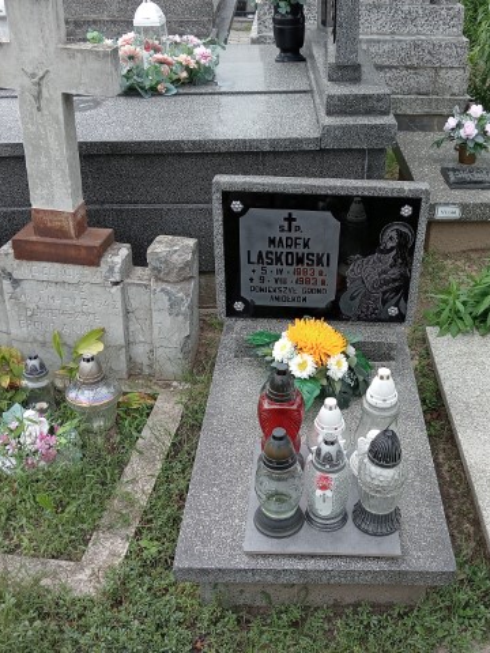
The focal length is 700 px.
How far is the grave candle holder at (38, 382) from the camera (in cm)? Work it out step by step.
Edges: (29, 355), (53, 410)
Actual size ≈ 18.4 cm
Apparent size = √((53 − 29)² + (410 − 355)²) = 60 px
Depth = focal length × actual size / apparent size = 700 × 18.4 / 60 = 214.7 cm
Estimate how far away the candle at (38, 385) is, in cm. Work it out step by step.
Edges: (36, 354), (39, 403)
Actual size ≈ 14.8 cm
Apparent size = √((39 − 36)² + (403 − 354)²) = 49 px
Depth = focal length × actual size / apparent size = 700 × 14.8 / 49 = 211.4 cm
